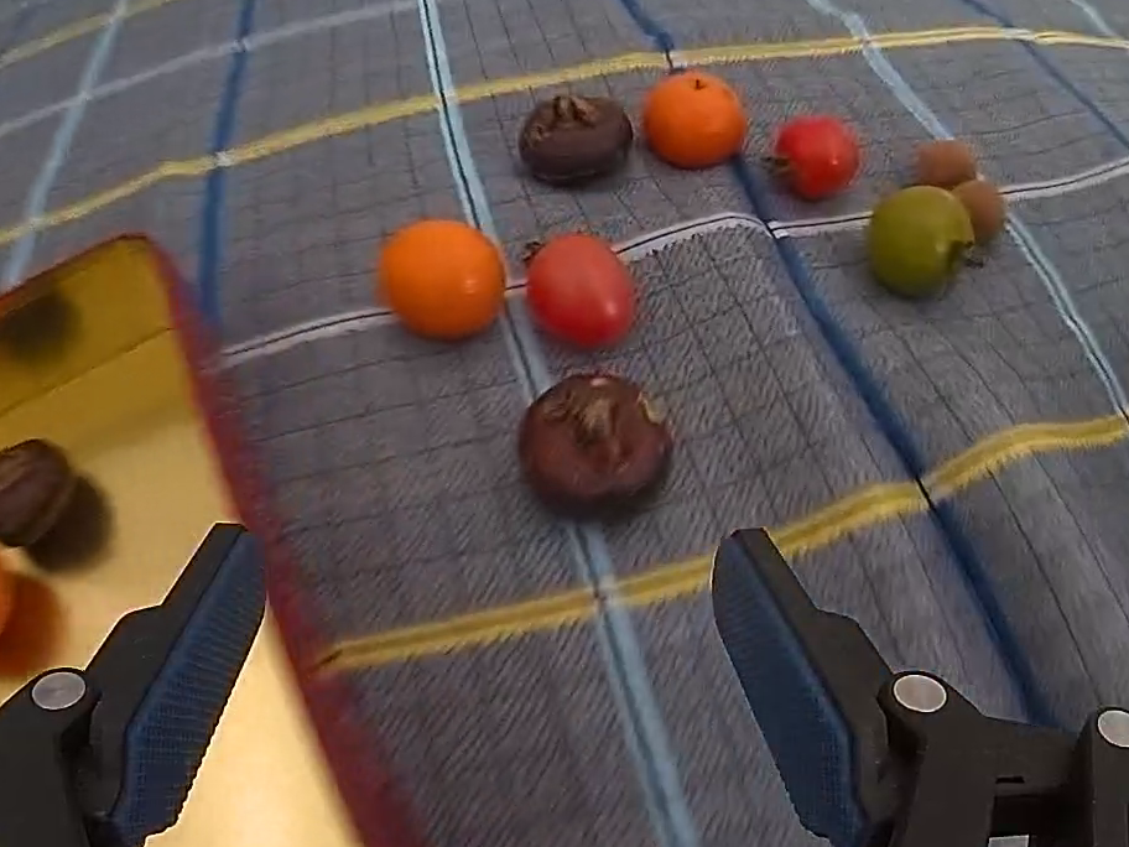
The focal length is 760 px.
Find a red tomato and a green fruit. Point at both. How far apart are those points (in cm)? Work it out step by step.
Red tomato: pixel (576, 281), depth ≈ 21.9 cm
Green fruit: pixel (919, 230), depth ≈ 21.1 cm
Offset across the image ≈ 11.2 cm
Depth offset = 21.9 − 21.1 = 0.8 cm
Total distance = √(offset across the image² + depth offset²) = √(11.2² + 0.8²) = 11.2 cm
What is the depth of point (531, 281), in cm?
22.6
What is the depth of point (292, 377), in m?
0.243
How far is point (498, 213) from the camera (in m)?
0.275
